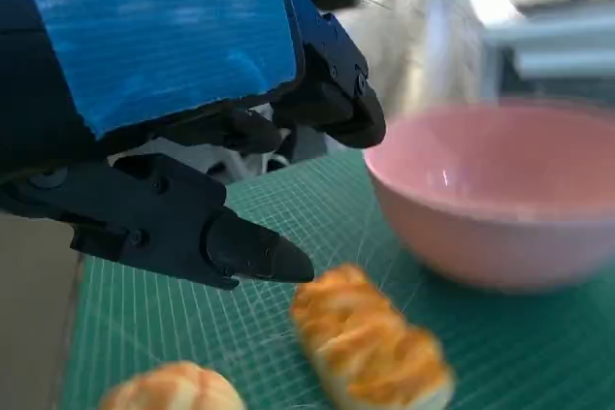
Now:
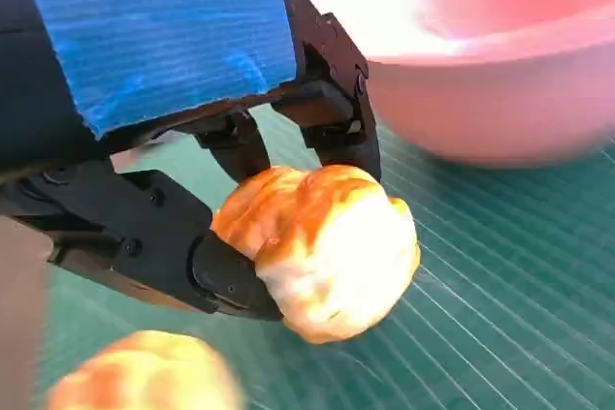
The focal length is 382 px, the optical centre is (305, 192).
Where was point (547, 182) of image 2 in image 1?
[501, 296]
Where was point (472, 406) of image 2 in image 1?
out of view
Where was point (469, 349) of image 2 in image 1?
out of view
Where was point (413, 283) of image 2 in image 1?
hidden
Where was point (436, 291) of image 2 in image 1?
hidden
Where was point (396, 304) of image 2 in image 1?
hidden
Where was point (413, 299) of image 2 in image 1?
hidden
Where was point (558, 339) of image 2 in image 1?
out of view
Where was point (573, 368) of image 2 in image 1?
out of view
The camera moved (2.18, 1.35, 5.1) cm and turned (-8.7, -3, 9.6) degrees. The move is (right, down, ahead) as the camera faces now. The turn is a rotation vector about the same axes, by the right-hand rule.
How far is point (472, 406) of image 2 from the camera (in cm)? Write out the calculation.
In image 1: out of view, so can't triangulate
Depth ≈ 14.3 cm
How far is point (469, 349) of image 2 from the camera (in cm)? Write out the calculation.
In image 1: out of view, so can't triangulate
Depth ≈ 15.8 cm
